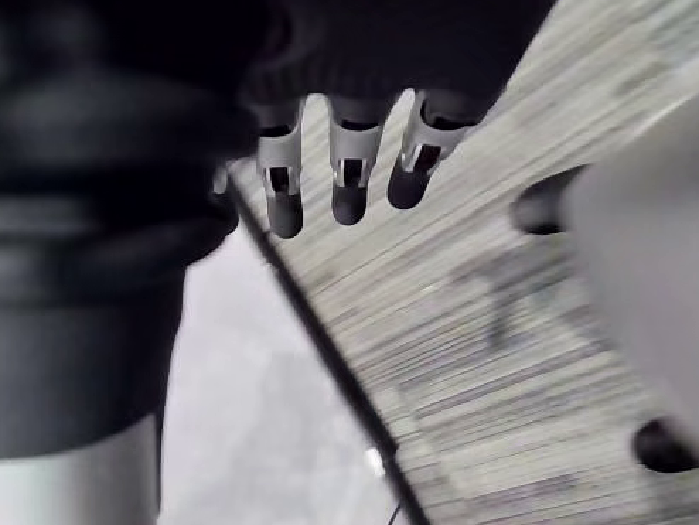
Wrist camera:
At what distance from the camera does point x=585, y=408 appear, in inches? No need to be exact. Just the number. 22
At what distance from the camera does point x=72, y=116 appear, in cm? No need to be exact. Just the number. 4
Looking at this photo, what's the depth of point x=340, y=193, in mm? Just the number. 178
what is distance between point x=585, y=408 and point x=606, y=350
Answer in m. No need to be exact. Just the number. 0.08
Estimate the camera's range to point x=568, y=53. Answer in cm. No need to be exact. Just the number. 60
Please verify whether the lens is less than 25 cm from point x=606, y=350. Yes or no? No
